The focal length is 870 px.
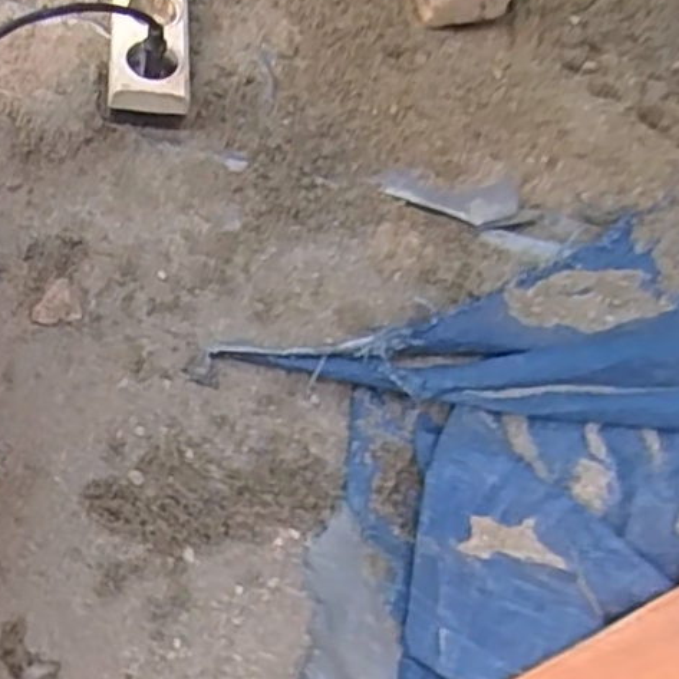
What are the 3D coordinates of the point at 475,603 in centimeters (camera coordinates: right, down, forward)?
(7.3, 14.8, 54.3)

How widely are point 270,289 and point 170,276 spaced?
0.070 meters

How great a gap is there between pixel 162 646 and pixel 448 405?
9.24 inches

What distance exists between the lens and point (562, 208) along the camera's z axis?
2.320 feet

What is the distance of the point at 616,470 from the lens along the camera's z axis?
24.04 inches

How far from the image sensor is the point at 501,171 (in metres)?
0.693

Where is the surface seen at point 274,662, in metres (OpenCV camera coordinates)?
(-0.039, 0.174, 0.501)

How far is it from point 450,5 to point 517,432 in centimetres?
33.8

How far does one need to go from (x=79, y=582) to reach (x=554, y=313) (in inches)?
14.58

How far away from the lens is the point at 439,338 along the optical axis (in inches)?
23.63

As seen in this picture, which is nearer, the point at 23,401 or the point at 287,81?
the point at 23,401

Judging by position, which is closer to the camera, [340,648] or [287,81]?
[340,648]

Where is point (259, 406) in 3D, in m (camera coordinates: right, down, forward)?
(-0.055, 0.043, 0.582)

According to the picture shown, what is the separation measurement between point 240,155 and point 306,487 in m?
0.240

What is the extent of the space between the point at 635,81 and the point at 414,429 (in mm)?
374

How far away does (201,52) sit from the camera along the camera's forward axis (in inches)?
26.66

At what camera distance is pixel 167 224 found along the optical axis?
60.0 cm

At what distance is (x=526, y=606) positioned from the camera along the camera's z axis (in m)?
0.550

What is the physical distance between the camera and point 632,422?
621 millimetres

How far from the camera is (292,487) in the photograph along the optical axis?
0.568 m
